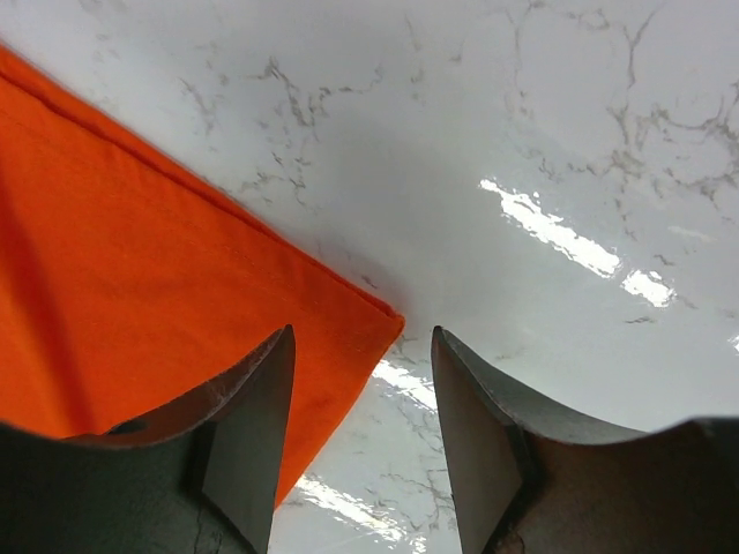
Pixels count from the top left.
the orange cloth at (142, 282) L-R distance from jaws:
left: 8.3 centimetres
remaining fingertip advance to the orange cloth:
2.9 centimetres
